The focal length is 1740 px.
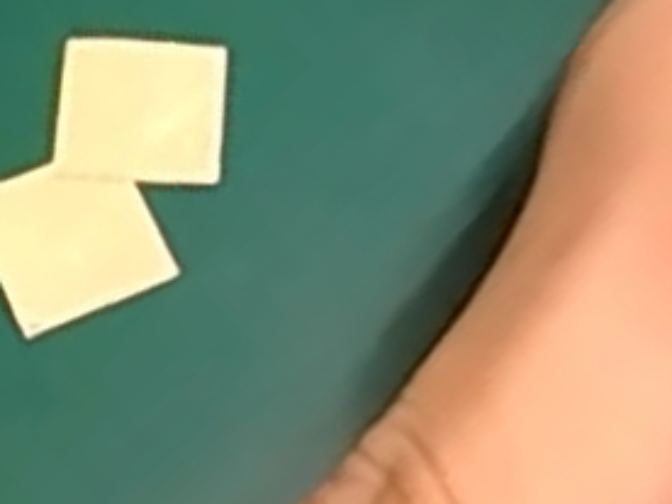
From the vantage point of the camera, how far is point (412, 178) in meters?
0.163

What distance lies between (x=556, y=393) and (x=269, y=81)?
0.065 m

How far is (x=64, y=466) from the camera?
0.486 feet

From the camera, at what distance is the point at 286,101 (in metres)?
0.166

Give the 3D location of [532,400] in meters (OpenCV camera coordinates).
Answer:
(0.012, 0.009, 0.110)

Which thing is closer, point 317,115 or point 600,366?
point 600,366

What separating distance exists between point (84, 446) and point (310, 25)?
0.048 m

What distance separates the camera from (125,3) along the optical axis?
169 mm

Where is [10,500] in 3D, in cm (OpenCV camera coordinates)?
(-2.7, 2.1, 14.6)

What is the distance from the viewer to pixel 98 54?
0.165 metres

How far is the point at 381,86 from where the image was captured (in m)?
0.167

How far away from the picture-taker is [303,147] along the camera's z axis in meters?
0.164

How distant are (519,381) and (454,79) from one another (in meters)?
0.061

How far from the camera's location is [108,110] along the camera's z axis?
16.3 cm

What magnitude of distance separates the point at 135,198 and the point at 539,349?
0.059 metres

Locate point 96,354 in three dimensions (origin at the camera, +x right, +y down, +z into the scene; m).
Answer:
(-0.021, 0.009, 0.154)

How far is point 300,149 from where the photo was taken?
0.538 feet

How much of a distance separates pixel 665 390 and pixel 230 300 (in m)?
0.055

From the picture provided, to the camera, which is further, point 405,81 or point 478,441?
point 405,81

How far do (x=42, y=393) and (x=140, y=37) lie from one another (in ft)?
0.123
